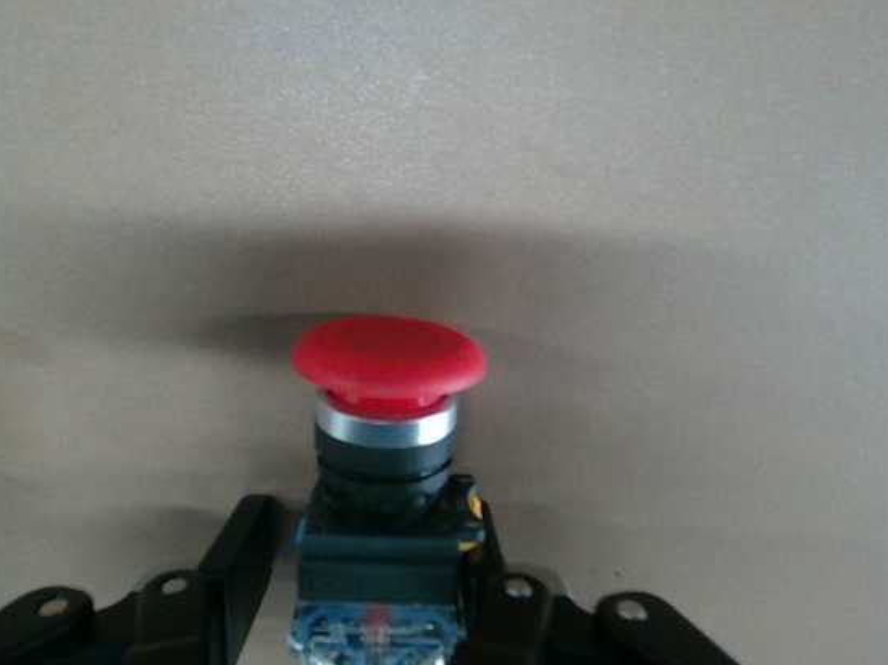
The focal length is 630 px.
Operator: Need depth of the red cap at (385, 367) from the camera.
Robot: 12.0 cm
